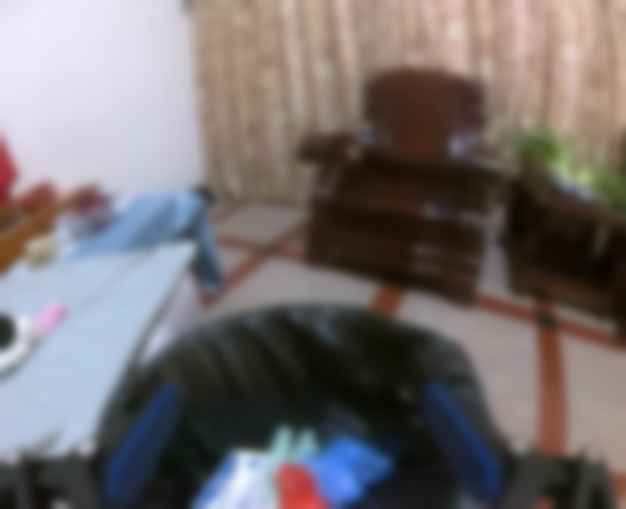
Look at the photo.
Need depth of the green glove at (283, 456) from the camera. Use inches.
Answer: 11.0
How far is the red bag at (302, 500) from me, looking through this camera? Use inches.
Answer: 8.4
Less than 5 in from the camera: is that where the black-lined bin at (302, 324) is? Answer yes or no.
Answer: No
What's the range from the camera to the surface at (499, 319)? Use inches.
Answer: 41.0
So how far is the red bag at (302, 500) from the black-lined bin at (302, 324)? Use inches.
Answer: 7.5
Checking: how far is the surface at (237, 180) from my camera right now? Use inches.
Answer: 99.1
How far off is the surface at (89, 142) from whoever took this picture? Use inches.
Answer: 62.3
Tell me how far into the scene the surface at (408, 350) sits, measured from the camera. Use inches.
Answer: 10.7
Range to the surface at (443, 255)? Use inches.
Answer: 43.5
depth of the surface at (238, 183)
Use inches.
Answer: 99.0
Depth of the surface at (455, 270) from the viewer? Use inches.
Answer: 43.3
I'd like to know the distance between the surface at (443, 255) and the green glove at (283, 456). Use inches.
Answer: 39.8
